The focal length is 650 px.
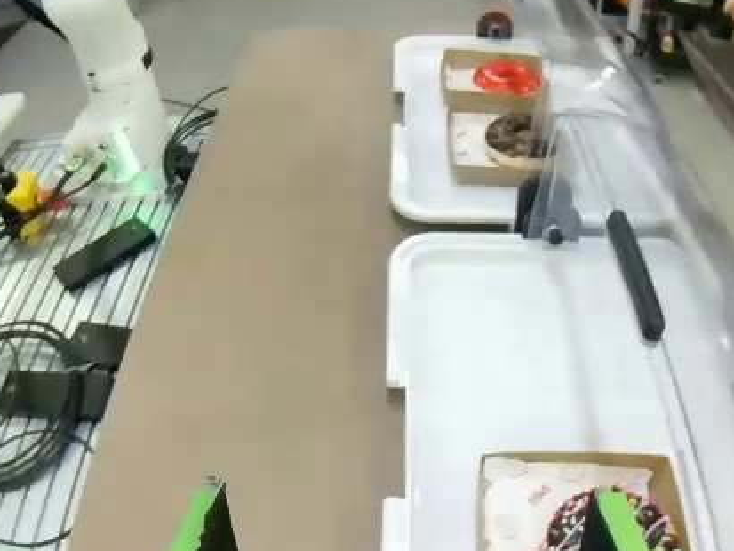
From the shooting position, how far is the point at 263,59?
3.290ft

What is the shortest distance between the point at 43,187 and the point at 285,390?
722 mm

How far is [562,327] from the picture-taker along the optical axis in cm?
55.3

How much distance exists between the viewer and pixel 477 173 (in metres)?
0.706

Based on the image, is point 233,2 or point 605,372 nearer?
point 605,372

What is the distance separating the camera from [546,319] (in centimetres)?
56.3

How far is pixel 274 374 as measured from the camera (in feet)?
1.768

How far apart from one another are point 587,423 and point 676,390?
9.2 centimetres

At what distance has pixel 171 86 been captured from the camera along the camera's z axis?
2.931 metres

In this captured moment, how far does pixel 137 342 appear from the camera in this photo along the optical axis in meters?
0.573

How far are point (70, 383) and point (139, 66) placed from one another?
50.5cm

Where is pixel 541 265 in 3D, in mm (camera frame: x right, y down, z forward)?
(169, -11, 610)

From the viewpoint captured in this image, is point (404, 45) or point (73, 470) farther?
point (404, 45)

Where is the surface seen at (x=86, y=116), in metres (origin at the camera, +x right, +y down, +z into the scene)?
(-0.452, -0.263, 0.957)

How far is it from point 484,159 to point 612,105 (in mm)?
204

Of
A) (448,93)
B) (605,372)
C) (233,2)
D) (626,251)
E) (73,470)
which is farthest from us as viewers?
(233,2)

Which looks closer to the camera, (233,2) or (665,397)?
(665,397)

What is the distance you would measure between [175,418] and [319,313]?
0.530 feet

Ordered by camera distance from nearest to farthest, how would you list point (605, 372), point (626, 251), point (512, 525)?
point (626, 251) < point (512, 525) < point (605, 372)

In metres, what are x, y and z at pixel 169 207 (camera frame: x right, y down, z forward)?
(-0.304, -0.108, 0.964)

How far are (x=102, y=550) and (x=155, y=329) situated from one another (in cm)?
22.1

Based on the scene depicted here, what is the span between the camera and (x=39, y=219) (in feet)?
3.085

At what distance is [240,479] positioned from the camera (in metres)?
0.467
